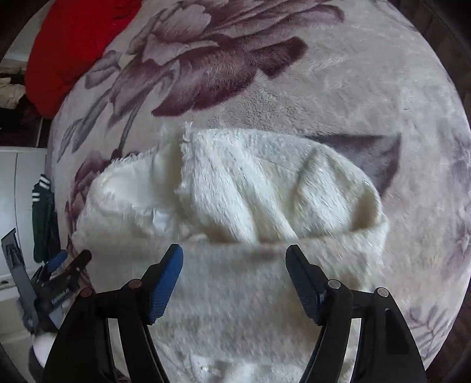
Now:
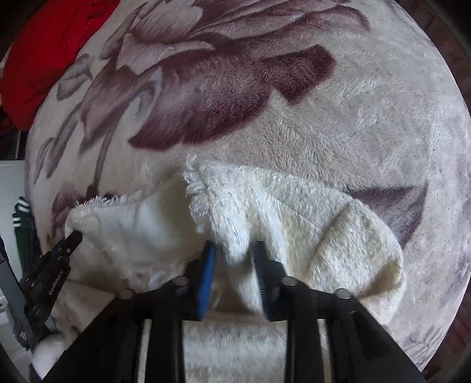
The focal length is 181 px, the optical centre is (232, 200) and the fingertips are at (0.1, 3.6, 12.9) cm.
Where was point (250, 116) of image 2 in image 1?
[241, 88]
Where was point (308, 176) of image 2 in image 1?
[283, 124]
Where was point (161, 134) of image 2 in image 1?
[177, 105]
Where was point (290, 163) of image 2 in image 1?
[269, 116]
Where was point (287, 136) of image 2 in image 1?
[266, 99]
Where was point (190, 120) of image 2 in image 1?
[199, 93]
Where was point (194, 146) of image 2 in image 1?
[200, 110]
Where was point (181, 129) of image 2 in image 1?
[192, 100]
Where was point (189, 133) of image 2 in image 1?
[197, 102]
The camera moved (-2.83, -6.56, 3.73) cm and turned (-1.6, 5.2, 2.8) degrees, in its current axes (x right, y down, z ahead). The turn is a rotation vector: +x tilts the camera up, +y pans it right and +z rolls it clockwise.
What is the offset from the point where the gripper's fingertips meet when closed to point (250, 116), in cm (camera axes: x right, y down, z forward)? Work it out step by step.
Same point in image 1: (241, 88)
Lens distortion: too large to triangulate
Depth by eye ≈ 14.6 cm
Right of the camera ≈ 1.6 cm
Down from the camera ≈ -7.4 cm
Offset = (right, down, depth) - fingertips = (1.6, -7.4, 14.6) - (0.1, 3.6, 12.9) = (1.5, -11.0, 1.7) cm
Between the fingers? no
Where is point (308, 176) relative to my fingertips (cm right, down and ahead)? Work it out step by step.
Same point in image 1: (283, 124)
Lens distortion: too large to triangulate
Depth by eye ≈ 13.5 cm
Right of the camera ≈ 6.1 cm
Down from the camera ≈ -1.9 cm
Offset = (right, down, depth) - fingertips = (6.1, -1.9, 13.5) - (0.1, 3.6, 12.9) = (6.0, -5.5, 0.6) cm
Between the fingers? no
